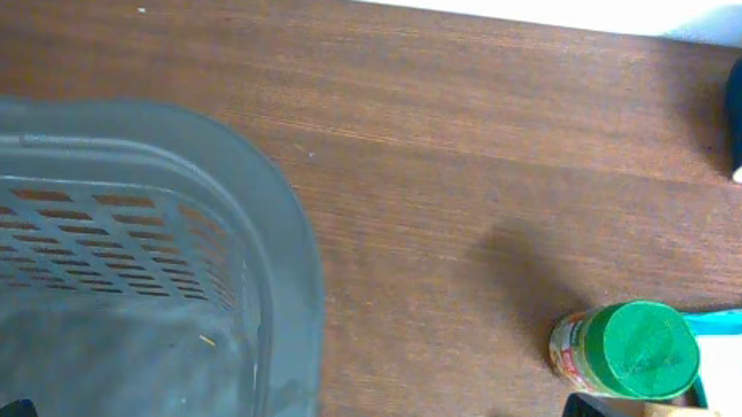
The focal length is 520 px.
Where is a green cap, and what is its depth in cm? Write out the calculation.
Pixel: (641, 340)
Endpoints: (642, 301), (642, 398)
Size in pixels = 398 - 301 = 97 px
Physical size ≈ 6.5 cm
Depth = focal length * physical size / size in pixels = 520 * 6.5 / 97 = 34.8 cm
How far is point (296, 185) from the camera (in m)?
0.473
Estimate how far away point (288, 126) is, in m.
0.487
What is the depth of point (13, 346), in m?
0.405
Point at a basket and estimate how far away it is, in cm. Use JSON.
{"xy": [53, 255], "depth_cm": 31.0}
